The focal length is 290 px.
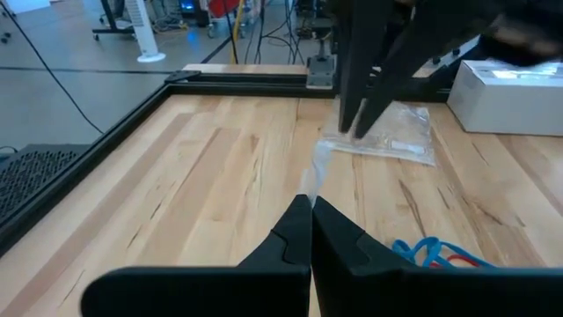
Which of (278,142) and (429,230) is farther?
(278,142)

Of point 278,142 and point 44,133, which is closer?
point 278,142

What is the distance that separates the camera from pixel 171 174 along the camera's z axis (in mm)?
387

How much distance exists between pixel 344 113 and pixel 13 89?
373.8 centimetres

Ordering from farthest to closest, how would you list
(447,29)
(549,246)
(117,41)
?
(117,41), (549,246), (447,29)

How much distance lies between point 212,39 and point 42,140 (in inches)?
99.43

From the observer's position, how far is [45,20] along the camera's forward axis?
4673 millimetres

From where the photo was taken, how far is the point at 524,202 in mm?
325

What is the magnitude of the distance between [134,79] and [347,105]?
318.1 centimetres

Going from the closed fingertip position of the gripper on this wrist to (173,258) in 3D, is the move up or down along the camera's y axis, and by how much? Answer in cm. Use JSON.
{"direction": "down", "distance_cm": 7.7}

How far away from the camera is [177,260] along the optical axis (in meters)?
0.28

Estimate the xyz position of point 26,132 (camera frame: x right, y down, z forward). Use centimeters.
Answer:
(-187.2, -21.1, 205.4)

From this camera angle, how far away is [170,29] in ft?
13.82

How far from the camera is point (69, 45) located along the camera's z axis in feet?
12.62

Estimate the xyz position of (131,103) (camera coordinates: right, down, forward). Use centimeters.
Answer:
(-129.0, -49.1, 239.8)

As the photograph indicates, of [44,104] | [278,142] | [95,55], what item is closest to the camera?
[278,142]

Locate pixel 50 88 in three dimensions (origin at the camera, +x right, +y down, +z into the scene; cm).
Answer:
(-224.7, -70.3, 271.4)

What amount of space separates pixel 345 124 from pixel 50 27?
6051mm

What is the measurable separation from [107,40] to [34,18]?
1.68 metres

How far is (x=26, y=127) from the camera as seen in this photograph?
2.11 metres

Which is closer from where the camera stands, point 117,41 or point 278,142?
point 278,142

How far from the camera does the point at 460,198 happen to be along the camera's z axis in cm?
33.3

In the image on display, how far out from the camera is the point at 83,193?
1.186 ft

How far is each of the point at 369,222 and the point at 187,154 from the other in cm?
27.1

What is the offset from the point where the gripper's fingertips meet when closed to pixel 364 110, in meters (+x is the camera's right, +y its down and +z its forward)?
(0.031, -0.045, 0.036)

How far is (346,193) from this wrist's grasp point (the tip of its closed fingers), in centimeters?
24.7

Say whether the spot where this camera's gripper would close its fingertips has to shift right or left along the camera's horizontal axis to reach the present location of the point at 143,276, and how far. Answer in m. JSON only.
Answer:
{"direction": "left", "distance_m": 0.027}
